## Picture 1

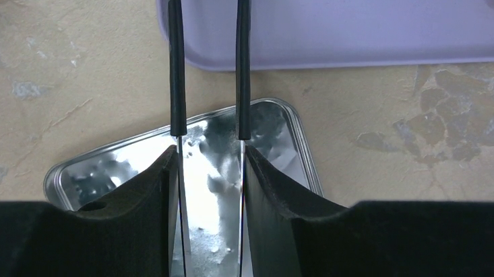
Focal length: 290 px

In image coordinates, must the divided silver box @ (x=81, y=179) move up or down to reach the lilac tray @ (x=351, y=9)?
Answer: Up
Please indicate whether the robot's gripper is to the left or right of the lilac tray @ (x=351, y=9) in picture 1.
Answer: Left
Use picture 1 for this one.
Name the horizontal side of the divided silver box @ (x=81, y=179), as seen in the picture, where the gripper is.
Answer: Right
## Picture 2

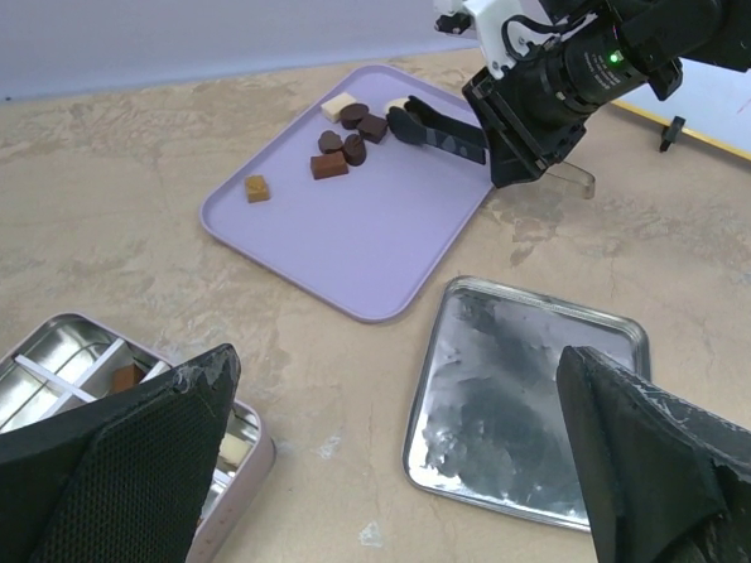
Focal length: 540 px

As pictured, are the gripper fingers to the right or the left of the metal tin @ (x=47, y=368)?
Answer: Right
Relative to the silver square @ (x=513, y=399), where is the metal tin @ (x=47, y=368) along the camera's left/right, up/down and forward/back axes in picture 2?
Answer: Left: 340 millimeters, up: 34 millimeters and back: 51 millimeters
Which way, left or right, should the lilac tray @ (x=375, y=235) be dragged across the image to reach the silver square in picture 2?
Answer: Right
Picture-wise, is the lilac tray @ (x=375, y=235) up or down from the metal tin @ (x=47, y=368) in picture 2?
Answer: Up
